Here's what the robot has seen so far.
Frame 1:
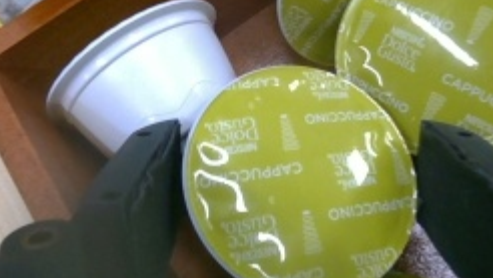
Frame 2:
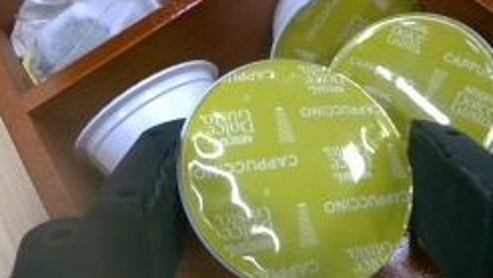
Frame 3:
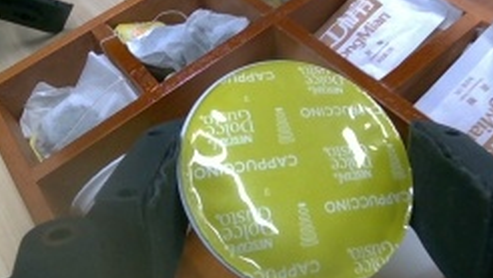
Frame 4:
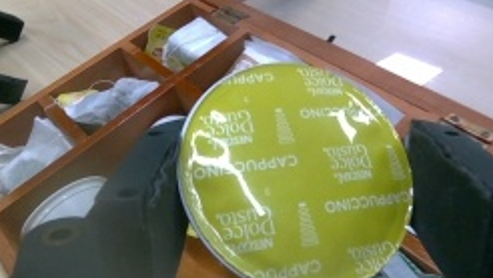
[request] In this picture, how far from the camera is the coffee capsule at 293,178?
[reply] 86 mm.
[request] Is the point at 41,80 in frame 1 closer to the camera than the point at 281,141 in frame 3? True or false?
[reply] False.
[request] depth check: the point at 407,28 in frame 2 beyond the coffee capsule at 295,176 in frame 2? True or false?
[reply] True.
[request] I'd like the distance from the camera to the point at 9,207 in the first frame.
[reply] 149 mm.
